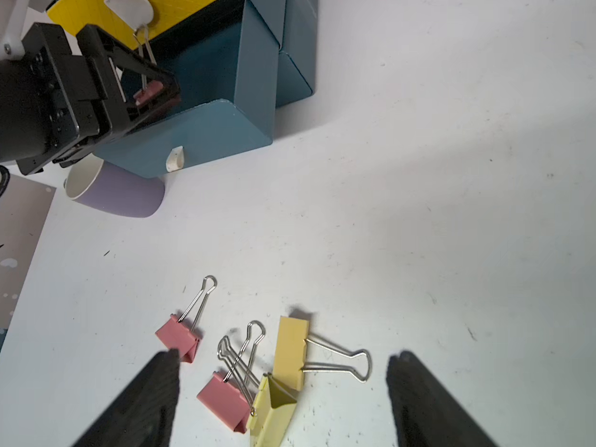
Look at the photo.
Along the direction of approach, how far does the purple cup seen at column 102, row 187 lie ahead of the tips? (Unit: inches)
11 inches

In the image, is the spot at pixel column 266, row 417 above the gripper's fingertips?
no

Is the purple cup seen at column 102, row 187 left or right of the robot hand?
left

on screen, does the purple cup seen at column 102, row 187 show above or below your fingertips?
above

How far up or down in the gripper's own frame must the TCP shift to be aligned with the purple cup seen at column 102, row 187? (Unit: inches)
down by 4 inches

